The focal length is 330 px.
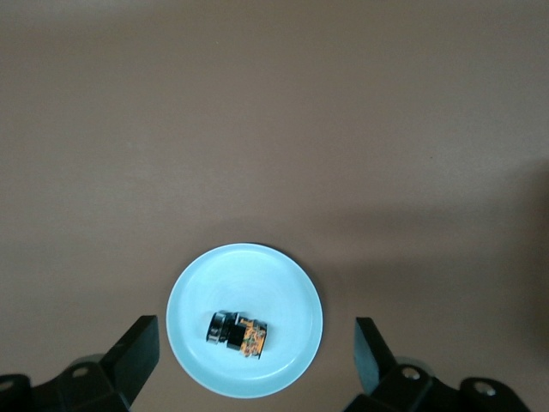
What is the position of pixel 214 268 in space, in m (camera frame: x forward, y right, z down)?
(0.406, -0.077, 0.071)

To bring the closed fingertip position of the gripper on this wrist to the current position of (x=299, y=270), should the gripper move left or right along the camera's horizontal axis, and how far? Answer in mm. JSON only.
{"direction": "right", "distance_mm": 37}

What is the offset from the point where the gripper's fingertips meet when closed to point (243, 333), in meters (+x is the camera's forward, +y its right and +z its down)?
(0.217, -0.029, 0.080)

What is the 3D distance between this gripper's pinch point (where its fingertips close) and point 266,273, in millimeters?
240

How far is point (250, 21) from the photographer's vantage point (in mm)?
402

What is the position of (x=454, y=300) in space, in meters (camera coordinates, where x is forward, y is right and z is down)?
(0.401, 0.215, 0.111)

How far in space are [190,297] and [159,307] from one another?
43 mm

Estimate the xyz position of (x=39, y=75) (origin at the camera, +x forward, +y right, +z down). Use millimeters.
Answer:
(412, -298, -167)

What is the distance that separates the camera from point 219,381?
0.403 meters

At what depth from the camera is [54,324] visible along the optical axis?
1.374 feet

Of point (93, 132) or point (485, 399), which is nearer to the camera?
point (485, 399)

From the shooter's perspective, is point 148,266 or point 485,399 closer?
point 485,399

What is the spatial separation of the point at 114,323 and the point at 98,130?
24.2 cm

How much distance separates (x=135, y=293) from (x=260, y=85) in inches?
11.87

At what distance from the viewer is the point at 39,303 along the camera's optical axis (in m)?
0.419

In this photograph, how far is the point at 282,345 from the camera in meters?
0.406

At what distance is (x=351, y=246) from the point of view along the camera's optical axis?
15.91 inches

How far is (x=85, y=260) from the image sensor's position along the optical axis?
0.416 m

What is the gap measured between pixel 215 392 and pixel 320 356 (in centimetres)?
14.0

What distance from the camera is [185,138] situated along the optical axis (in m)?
0.407

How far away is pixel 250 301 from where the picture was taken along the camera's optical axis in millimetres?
407

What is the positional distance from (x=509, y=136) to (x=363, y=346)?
0.385 meters

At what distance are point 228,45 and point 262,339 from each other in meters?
0.353

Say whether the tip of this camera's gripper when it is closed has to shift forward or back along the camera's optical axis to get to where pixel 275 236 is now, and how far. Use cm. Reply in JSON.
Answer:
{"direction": "forward", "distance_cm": 24.3}

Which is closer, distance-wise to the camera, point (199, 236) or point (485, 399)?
point (485, 399)
